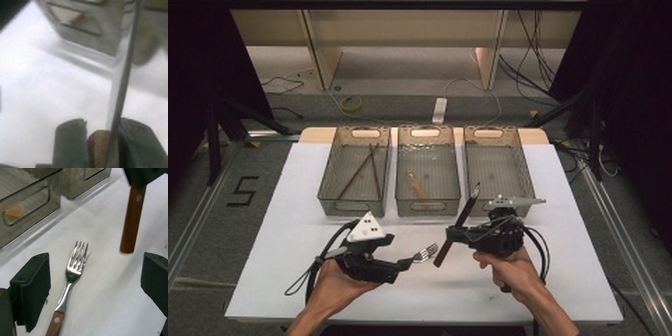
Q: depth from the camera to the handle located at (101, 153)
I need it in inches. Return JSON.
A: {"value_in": 3.4}
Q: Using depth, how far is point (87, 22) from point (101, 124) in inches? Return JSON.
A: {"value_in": 4.6}
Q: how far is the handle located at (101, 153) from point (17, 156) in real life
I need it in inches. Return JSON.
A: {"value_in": 10.0}
